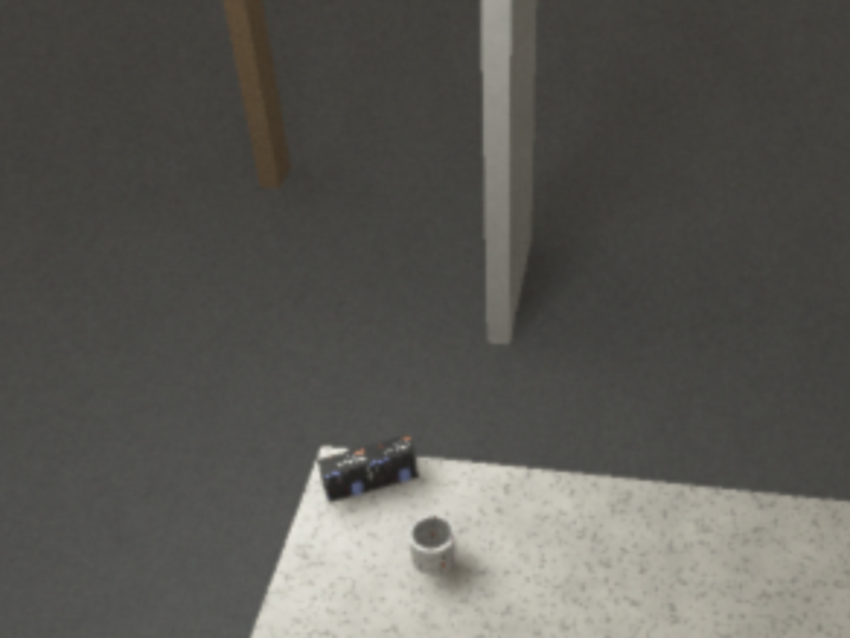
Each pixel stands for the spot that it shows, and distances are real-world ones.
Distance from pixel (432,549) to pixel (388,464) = 14.6 centimetres
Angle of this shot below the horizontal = 39 degrees
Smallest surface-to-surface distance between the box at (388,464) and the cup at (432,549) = 9.6 centimetres
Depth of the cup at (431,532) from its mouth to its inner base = 4.2 centimetres
